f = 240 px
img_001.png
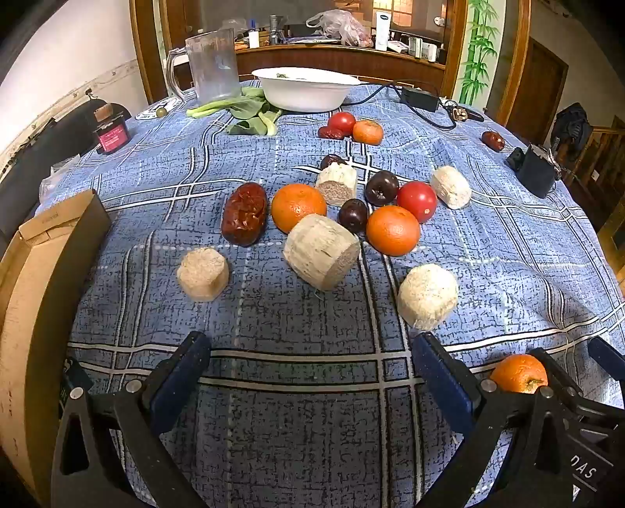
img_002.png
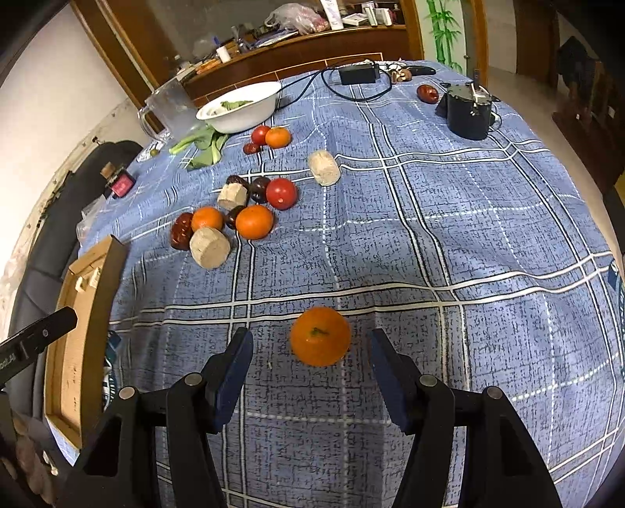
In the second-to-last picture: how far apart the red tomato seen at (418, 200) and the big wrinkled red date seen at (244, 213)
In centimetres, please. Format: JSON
{"answer_cm": 11.0}
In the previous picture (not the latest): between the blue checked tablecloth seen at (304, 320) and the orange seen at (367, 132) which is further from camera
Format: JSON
{"answer": "orange"}
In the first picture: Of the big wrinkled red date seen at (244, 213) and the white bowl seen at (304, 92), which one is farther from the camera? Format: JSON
{"answer": "white bowl"}
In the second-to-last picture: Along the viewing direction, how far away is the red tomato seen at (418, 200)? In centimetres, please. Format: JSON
{"answer_cm": 14.4}
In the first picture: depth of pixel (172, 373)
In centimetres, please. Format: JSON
{"answer_cm": 7.0}
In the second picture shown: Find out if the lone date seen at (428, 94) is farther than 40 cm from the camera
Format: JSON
{"answer": false}
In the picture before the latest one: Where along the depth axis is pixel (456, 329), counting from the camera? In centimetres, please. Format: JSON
{"answer_cm": 11.2}
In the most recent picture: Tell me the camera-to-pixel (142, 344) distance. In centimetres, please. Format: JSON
{"answer_cm": 19.5}
